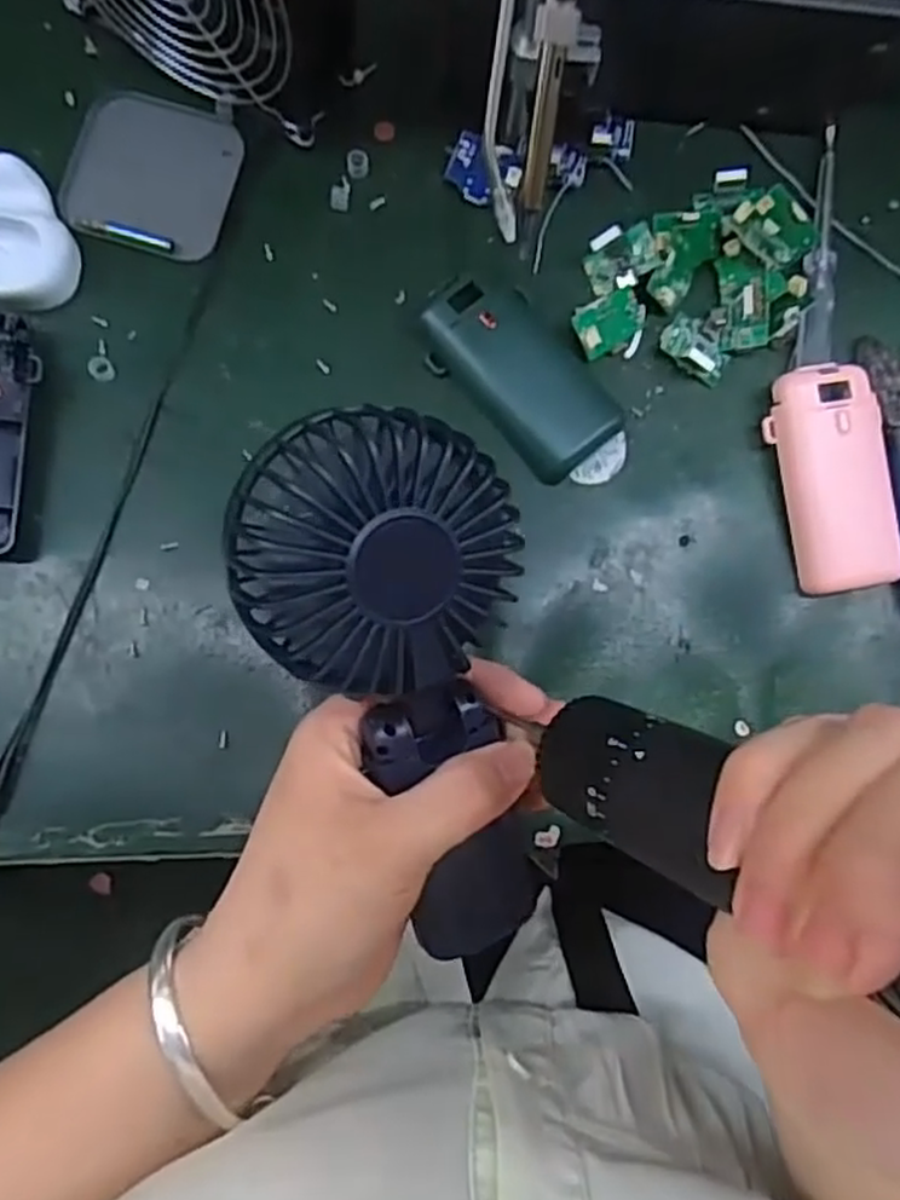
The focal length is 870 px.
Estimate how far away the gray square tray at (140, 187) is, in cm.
36.3
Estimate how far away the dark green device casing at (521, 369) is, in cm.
35.8
